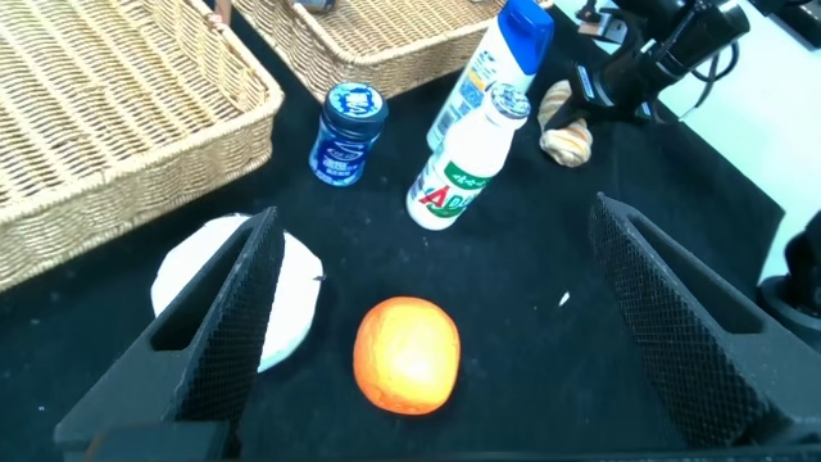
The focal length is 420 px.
- Claim one: the orange at pixel x=406, y=347 is bigger than the white lid. Claim two: the white lid is bigger than the orange at pixel x=406, y=347. Which claim is false, claim two or claim one?
= claim two
- Would making a life-size cutout of the orange at pixel x=406, y=347 as large as the white lid really is require scaling it up?
= no
- A caption banner slides in from one edge of the photo. From which edge, bottom or top, must it come to cover the orange at pixel x=406, y=347 before the white lid?
= bottom
